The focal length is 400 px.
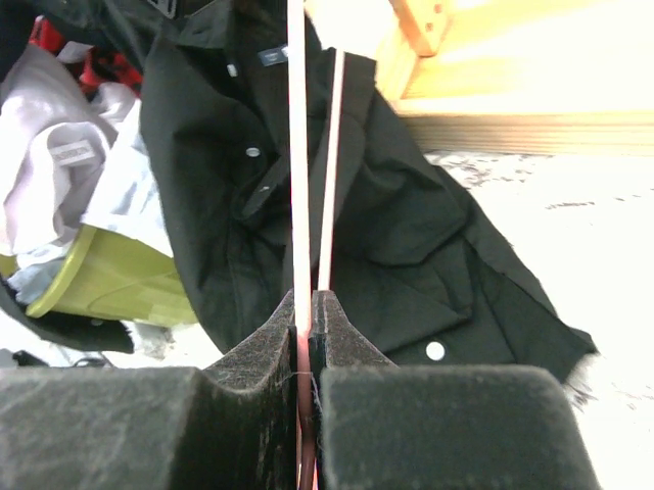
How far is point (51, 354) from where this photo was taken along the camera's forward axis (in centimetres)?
47.9

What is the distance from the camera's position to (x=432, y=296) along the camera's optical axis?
10.78 inches

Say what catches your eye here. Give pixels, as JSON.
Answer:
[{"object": "pink-red wire hanger", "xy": [297, 153]}]

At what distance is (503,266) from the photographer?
0.261m

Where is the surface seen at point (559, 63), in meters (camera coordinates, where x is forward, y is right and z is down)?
(0.298, 0.173, -0.137)

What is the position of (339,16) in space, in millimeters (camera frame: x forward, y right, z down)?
(519, 14, -299)

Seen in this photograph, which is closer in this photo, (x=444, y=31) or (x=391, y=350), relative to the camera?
(x=391, y=350)

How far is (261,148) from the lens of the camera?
39.2 cm

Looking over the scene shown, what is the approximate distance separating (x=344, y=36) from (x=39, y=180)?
37.5cm

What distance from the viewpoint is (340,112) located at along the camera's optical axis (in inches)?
9.34

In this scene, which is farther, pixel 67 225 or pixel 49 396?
pixel 67 225

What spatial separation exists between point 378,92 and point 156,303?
11.80 inches

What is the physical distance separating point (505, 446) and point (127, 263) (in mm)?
390

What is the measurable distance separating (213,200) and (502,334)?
24.2cm

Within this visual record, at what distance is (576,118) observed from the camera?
0.774 feet

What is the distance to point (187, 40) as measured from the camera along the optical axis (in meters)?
0.377

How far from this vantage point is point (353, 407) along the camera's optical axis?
0.032 m

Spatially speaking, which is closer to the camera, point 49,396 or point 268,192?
point 49,396
